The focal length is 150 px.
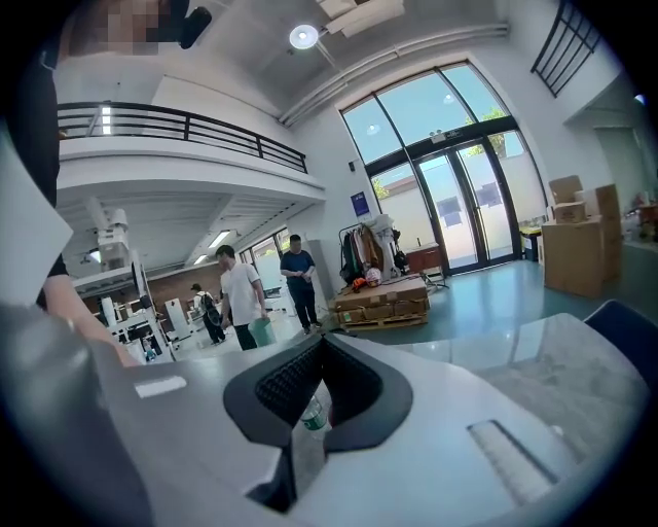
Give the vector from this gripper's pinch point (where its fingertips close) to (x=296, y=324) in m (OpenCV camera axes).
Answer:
(-0.621, 1.278, 2.946)

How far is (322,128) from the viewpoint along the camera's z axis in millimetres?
2891

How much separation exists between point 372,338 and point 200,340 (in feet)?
15.230

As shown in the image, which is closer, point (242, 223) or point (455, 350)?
point (455, 350)

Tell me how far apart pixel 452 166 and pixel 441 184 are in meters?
0.407

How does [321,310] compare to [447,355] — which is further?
[321,310]

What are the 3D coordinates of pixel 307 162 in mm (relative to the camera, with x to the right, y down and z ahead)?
(-437, -2243, 3214)

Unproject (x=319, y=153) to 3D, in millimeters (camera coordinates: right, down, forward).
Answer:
(-172, -2345, 3053)

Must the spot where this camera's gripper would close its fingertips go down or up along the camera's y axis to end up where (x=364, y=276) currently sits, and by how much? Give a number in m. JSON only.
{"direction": "down", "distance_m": 0.219}

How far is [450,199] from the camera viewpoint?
7.294 feet

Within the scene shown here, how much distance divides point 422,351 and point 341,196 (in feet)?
9.864

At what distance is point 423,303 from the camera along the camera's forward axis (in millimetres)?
1607

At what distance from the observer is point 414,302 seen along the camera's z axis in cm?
164.2

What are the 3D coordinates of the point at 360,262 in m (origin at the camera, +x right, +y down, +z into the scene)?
(0.551, 0.046, 2.548)

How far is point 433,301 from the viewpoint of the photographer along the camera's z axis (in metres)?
1.976

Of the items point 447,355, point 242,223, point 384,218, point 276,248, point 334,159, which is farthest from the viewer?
point 276,248

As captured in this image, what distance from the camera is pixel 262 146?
2313mm

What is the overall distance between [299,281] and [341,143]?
2865 mm

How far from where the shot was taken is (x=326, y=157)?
2.998 meters

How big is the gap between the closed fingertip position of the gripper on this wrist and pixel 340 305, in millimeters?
1984

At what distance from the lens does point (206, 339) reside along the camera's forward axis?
345.7 cm

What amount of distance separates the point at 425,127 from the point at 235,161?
3.219m

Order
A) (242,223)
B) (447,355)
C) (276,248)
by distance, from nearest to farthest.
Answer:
1. (447,355)
2. (242,223)
3. (276,248)

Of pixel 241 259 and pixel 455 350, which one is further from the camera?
pixel 241 259

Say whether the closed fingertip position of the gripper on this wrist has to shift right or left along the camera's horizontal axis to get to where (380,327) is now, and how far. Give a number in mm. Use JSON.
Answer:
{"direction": "right", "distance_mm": 682}

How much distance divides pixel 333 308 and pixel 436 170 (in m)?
2.939

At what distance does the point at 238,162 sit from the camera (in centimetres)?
154.9
